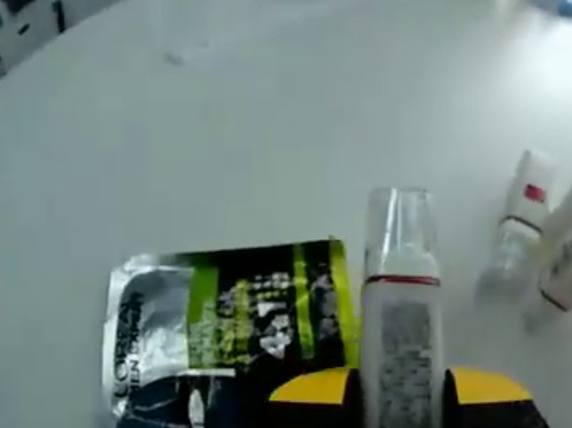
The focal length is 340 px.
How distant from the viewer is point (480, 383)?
0.258 feet

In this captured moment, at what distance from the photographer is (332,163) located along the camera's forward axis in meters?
0.251

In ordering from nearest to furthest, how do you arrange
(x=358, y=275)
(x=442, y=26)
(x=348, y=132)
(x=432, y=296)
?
(x=432, y=296)
(x=358, y=275)
(x=348, y=132)
(x=442, y=26)

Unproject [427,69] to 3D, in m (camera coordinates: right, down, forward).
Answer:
(0.146, -0.161, 0.327)

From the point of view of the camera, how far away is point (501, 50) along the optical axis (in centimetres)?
36.4

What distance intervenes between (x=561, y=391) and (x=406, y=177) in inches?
7.17

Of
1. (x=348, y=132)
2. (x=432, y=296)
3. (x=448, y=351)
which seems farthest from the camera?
(x=348, y=132)

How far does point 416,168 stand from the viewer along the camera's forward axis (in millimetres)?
240

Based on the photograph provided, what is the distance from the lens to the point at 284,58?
358mm

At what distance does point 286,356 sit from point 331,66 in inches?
11.41

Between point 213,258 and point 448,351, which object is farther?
point 213,258

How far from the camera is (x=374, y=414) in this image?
0.089 metres

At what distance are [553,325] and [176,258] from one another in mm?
244

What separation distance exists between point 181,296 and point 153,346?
1.38 inches

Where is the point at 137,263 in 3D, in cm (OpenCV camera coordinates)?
(-10.4, 3.1, 21.8)

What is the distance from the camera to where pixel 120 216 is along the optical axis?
0.809ft

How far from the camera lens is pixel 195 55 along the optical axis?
39.1 centimetres

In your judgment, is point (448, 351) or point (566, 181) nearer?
point (448, 351)

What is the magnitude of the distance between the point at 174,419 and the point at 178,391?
0.016 meters

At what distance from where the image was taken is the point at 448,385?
0.087m

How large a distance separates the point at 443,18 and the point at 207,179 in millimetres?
440

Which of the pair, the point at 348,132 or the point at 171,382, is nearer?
the point at 171,382

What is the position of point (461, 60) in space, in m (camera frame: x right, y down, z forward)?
(0.199, -0.191, 0.341)
